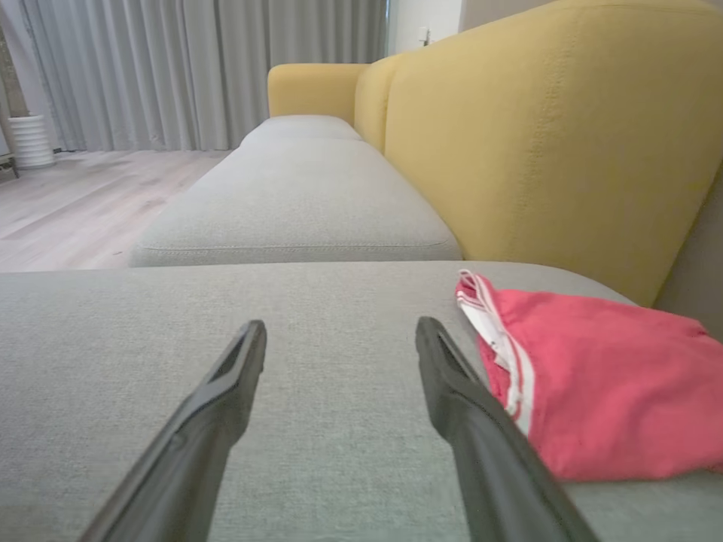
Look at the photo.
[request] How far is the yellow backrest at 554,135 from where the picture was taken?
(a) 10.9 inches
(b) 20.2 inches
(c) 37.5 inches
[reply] (b)
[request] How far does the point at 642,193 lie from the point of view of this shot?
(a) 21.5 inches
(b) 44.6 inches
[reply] (a)
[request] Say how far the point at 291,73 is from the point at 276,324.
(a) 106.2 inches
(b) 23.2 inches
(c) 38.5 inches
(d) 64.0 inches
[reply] (a)
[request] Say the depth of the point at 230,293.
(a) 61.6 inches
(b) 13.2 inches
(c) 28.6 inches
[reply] (b)
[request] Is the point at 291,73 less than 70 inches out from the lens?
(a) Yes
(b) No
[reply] (b)
